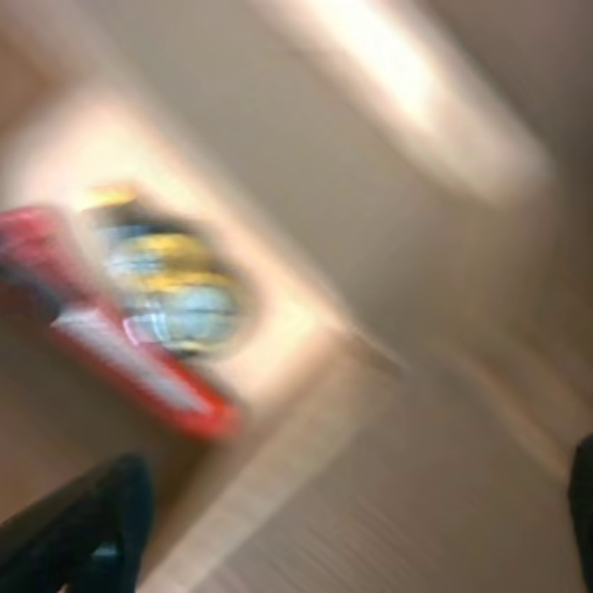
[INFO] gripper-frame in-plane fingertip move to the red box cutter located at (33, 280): 0.149 m to the left, 0.029 m down.
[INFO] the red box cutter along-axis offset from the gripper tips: 0.163 m.
